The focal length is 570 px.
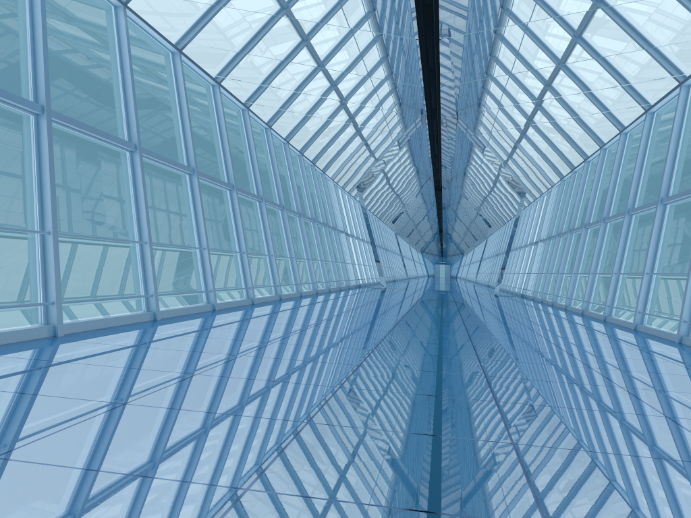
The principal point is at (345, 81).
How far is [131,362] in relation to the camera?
14.1ft

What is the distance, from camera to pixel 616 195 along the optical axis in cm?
2711

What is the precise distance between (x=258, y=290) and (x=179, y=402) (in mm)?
24523

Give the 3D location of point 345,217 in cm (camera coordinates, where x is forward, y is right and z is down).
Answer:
(2561, -2, 612)

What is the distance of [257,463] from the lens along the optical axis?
227 cm

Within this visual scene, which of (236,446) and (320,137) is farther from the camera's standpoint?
(320,137)

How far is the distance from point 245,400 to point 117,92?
138 ft

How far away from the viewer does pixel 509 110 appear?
11.1 m

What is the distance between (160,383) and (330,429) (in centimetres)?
139

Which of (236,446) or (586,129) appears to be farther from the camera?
(586,129)

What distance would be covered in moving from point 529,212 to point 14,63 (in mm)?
42162

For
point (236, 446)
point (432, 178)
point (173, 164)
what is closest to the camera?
point (236, 446)

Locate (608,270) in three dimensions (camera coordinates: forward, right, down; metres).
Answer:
(23.97, 11.03, 7.93)

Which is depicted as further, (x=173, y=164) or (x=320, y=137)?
(x=320, y=137)

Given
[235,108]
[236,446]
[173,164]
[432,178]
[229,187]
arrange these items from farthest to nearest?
[235,108], [432,178], [229,187], [173,164], [236,446]

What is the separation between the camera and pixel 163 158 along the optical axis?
8.89 meters

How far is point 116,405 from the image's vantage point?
3.03 metres

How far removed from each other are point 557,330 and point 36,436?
8.24 meters

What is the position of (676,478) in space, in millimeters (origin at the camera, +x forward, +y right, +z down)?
(2368, 1372, 1648)

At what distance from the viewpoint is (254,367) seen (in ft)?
14.3

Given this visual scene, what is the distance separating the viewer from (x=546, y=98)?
10661 millimetres

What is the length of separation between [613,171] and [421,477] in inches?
547

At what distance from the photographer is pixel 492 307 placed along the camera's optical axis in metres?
14.2
